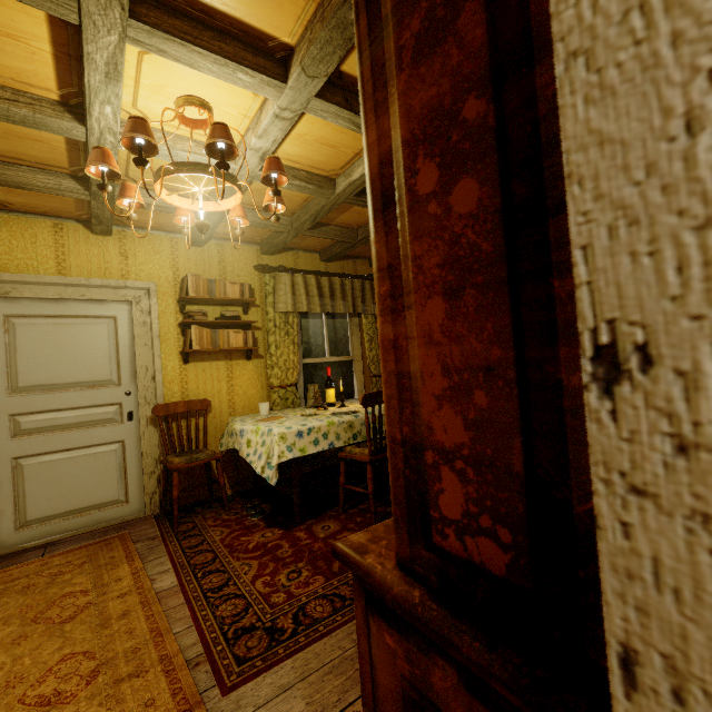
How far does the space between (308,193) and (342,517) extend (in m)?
2.81

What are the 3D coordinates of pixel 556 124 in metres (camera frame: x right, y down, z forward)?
(0.24, -0.28, 0.43)

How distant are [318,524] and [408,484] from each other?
2.71 meters

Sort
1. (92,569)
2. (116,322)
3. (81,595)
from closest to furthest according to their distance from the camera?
(81,595) → (92,569) → (116,322)

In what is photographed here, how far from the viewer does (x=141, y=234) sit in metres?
3.68

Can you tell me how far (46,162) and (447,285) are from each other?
324 centimetres

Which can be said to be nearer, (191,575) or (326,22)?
(326,22)

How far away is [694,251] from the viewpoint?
267mm

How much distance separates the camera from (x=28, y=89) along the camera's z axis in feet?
6.11

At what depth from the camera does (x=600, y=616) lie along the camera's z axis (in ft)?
1.36

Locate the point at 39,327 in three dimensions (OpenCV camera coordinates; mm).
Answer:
(-2855, -256, 3211)

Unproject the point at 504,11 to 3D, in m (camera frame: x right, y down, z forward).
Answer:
(0.20, -0.46, 0.47)

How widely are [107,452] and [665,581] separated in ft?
13.7

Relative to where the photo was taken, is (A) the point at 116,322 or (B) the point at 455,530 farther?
(A) the point at 116,322

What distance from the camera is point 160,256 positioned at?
3768 millimetres

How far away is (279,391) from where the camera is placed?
4.30m

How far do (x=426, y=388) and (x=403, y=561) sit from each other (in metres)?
0.35

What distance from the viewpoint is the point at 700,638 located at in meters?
0.28

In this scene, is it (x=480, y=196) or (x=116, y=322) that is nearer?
(x=480, y=196)

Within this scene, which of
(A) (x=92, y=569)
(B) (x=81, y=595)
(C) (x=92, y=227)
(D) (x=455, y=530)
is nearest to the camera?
(D) (x=455, y=530)

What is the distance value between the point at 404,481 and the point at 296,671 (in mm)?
1553

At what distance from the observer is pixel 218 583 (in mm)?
2311

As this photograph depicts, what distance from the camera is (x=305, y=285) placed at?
14.8 ft
